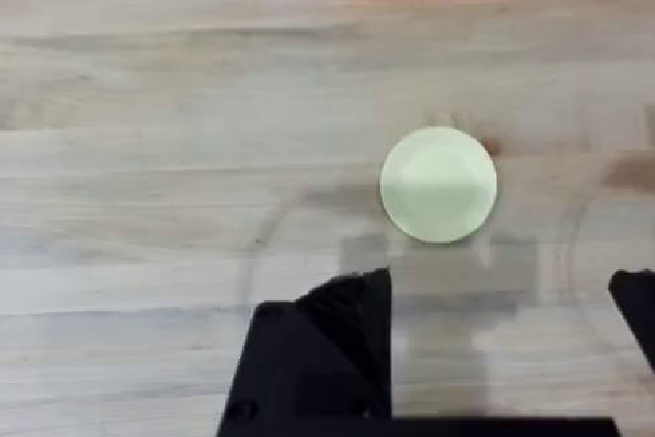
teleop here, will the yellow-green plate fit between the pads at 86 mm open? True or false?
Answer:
False
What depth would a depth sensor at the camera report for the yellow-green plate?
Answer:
487 mm
